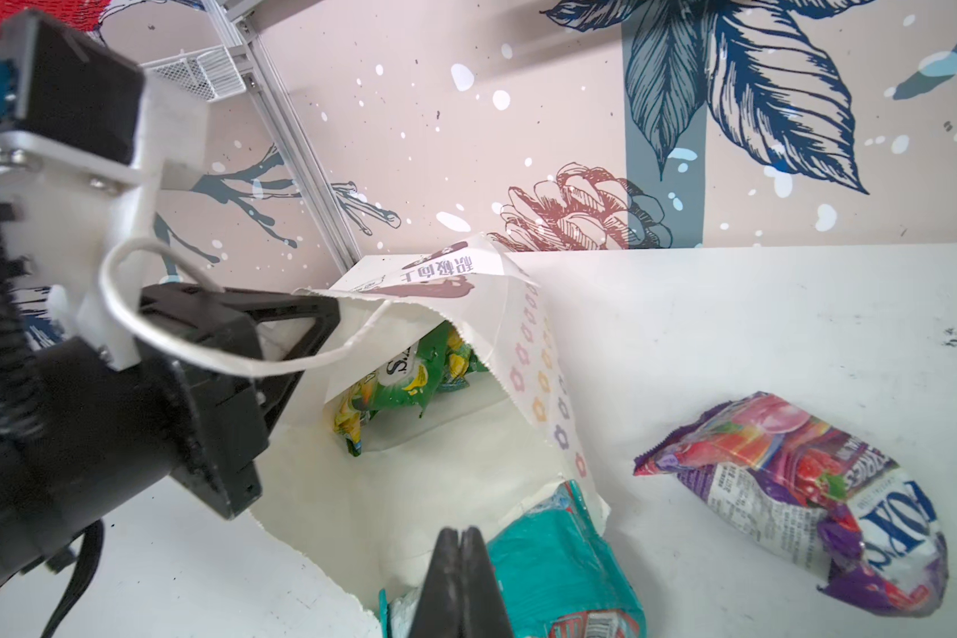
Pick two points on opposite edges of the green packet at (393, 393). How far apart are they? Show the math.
Physical span ≈ 12.6 cm
Endpoints: (337, 433), (446, 356)
Span in pixels = √((446 - 337)² + (433 - 356)²) = 133 px
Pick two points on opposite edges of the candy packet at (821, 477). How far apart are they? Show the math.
Physical span ≈ 7.2 cm
Endpoints: (774, 553), (849, 434)
Span in pixels = √((849 - 774)² + (553 - 434)²) = 141 px
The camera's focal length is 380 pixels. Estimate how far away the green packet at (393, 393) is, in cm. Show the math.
Distance = focal length × physical span / span in pixels = 380 × 12.6 / 133 = 36.0 cm
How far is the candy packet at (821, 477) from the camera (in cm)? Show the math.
Distance = focal length × physical span / span in pixels = 380 × 7.2 / 141 = 19.4 cm
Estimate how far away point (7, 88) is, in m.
0.100
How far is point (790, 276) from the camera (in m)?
0.398
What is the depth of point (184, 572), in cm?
34.8
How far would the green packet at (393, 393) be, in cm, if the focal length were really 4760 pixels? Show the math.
Distance = focal length × physical span / span in pixels = 4760 × 12.6 / 133 = 450.9 cm
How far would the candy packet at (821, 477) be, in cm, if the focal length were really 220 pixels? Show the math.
Distance = focal length × physical span / span in pixels = 220 × 7.2 / 141 = 11.2 cm
